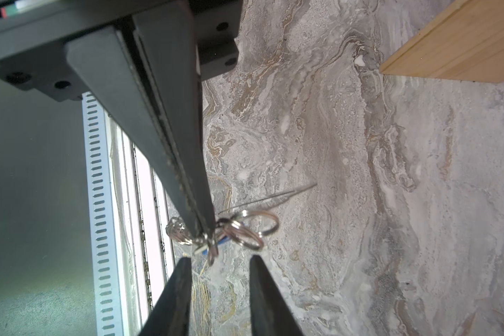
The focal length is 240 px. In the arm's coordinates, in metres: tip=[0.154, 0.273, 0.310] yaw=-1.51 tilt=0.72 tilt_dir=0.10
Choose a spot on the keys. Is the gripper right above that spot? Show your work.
Keys: pixel (208, 244)
Spot straight below the gripper: (222, 215)
Offset right in the picture ≈ -0.002 m
Offset up in the picture ≈ 0.009 m (as if seen from straight overhead; perspective puts the point's pixel below the landing spot)
Picture right, in the arm's axes = (cos(yaw), sin(yaw)) = (cos(-1.51), sin(-1.51)) = (0.061, -0.998)
Picture up, in the arm's axes = (-sin(yaw), cos(yaw)) = (0.998, 0.061)
Move = offset right × picture right + offset up × picture up = -0.002 × (0.061, -0.998) + 0.009 × (0.998, 0.061) = (0.009, 0.003) m
New position = tip + move = (0.154, 0.273) + (0.009, 0.003) = (0.163, 0.276) m
Length of the move = √(0.009² + 0.003²) = 0.009 m
Lined up (within 0.02 m)? 0.009 < 0.02, so yes
